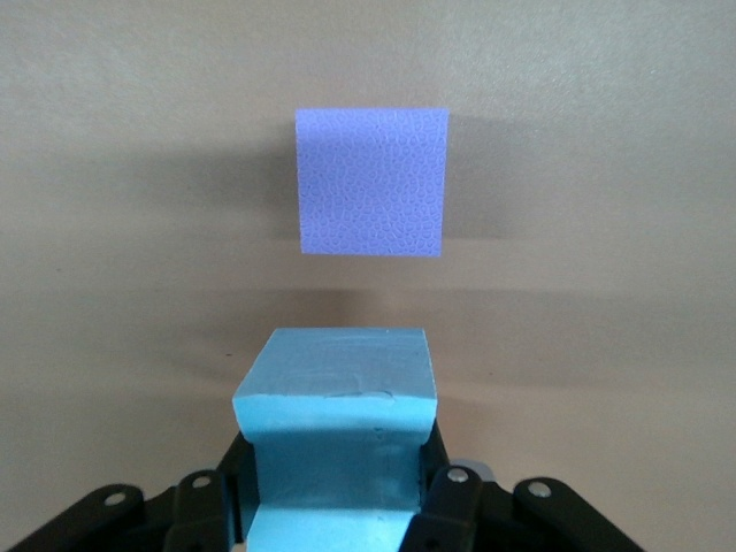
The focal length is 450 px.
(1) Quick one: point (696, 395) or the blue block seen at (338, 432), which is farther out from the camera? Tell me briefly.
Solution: Point (696, 395) is further.
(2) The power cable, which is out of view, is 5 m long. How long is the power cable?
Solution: The power cable is 5 m long.
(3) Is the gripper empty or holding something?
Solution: The gripper is holding a light blue block.
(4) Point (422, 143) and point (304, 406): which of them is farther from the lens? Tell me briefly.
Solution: Point (422, 143), it's more distant.
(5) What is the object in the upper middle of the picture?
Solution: A textured purple block
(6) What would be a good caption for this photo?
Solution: A black gripper holds a light blue block near a purple one on a plain greyish surface.
